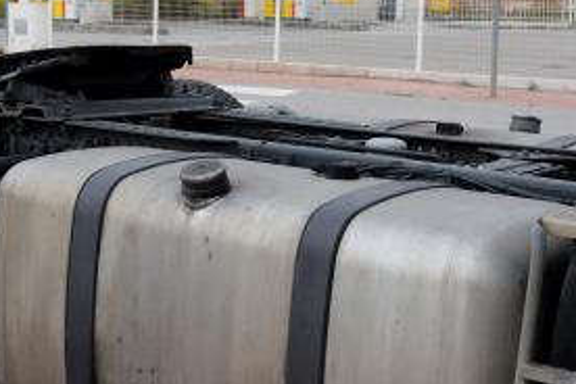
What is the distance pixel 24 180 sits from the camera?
12.4 feet

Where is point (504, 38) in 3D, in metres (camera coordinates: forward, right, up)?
(22.51, 3.70, 2.64)

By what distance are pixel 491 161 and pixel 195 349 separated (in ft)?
5.89

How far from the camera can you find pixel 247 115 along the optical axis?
18.3ft

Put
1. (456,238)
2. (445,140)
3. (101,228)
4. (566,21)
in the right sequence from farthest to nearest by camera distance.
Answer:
(566,21) → (445,140) → (101,228) → (456,238)

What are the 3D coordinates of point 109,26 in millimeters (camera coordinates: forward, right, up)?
(29515, -4101, 3819)

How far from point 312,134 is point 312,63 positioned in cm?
1853

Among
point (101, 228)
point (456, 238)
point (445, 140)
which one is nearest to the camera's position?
point (456, 238)

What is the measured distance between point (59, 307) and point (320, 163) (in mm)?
944

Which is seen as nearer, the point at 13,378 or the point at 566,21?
the point at 13,378

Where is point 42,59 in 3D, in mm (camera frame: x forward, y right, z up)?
(4999, -958, 518)

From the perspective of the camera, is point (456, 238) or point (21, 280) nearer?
point (456, 238)

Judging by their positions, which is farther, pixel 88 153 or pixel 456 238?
pixel 88 153

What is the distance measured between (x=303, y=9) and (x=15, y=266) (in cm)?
2472

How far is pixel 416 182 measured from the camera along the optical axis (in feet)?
11.8

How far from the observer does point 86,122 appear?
4529 millimetres

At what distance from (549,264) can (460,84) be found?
1892 cm

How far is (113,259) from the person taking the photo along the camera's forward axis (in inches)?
139

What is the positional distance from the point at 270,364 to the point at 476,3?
67.6ft

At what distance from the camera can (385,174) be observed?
3780mm

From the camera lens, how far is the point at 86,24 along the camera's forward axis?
98.5ft

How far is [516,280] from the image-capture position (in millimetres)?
2935

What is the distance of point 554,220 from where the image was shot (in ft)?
9.32
